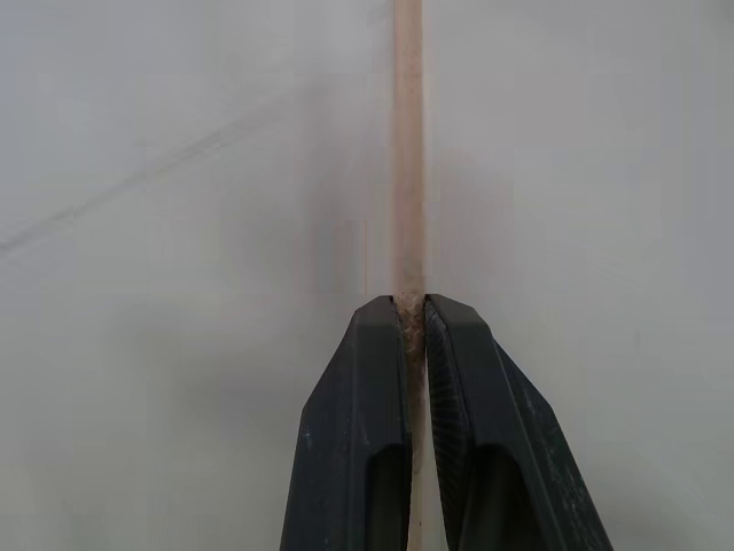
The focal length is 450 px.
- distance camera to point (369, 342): 7.2 cm.
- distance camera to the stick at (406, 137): 12.1 cm.
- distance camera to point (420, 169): 11.7 cm.
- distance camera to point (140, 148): 14.0 cm.
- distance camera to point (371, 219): 11.8 cm.
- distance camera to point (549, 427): 6.3 cm.
